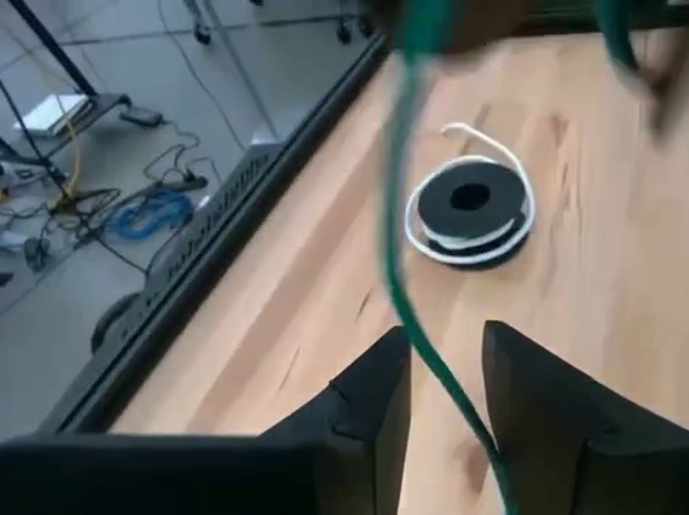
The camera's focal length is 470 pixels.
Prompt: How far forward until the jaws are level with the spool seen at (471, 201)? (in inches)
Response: 8

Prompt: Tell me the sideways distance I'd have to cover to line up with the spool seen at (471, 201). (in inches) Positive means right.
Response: 1

